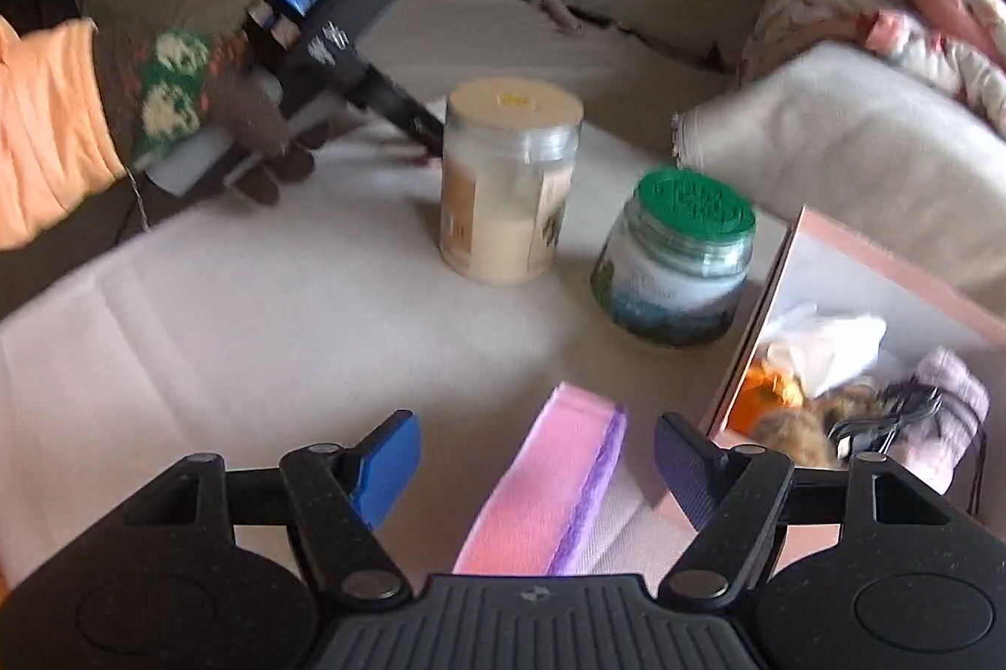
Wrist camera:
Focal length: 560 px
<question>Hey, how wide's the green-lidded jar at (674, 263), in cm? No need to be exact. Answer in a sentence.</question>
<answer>The estimated width of the green-lidded jar at (674, 263) is 7 centimetres.</answer>
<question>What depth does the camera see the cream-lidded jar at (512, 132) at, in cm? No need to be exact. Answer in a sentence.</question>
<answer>Along the camera's viewing axis, the cream-lidded jar at (512, 132) is 26 centimetres out.</answer>
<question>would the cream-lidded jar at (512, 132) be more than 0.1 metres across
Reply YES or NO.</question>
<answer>NO.</answer>
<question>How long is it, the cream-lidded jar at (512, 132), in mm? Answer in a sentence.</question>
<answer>In real life, the cream-lidded jar at (512, 132) is about 116 millimetres long.</answer>
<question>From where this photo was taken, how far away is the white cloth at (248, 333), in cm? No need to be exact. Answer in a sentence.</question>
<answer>In camera coordinates, the white cloth at (248, 333) has a depth of 26 centimetres.</answer>
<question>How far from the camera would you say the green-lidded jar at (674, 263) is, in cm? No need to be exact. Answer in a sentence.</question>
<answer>Measured from the camera, the green-lidded jar at (674, 263) is 26 centimetres away.</answer>
